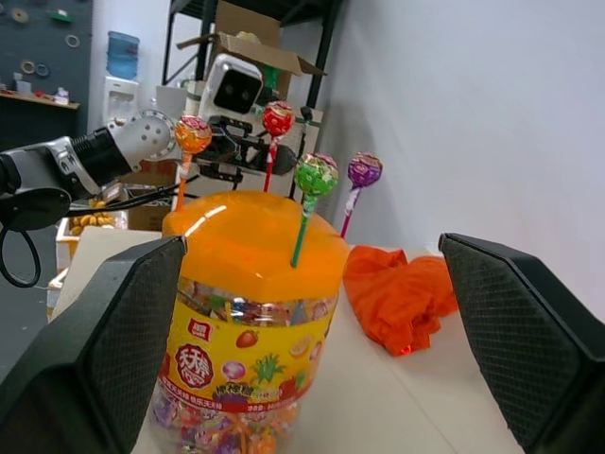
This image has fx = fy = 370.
From the lens, the spot at pixel [189, 441] is about 310 millimeters away.
The depth of the spot at pixel [404, 340] exceeds that of the spot at pixel [276, 380] by 237 millimeters.
The distance from the camera to the spot at pixel [320, 306] is 273 millimeters.
From where the picture was taken, the spot at pixel [499, 247] is about 84 millimeters away.
The vector from the spot at pixel [218, 88] to the spot at pixel [189, 441] has a length of 314 millimeters.
